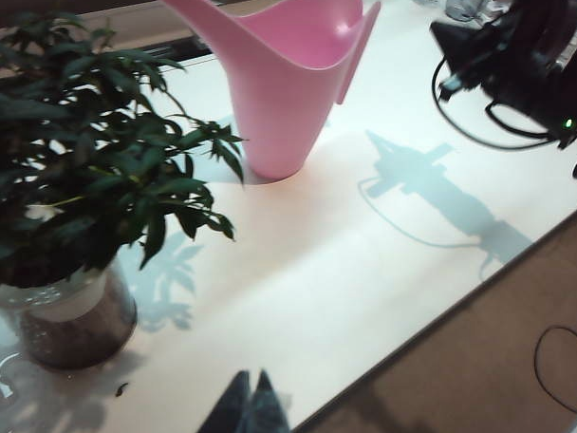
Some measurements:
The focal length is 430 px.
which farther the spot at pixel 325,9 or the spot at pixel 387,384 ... The spot at pixel 387,384
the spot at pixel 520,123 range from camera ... 29.8 in
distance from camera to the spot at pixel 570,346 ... 53.8 in
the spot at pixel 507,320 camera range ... 55.0 in
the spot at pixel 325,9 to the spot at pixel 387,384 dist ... 40.8 in
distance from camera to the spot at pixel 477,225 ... 23.3 in
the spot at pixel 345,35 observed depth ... 20.0 in
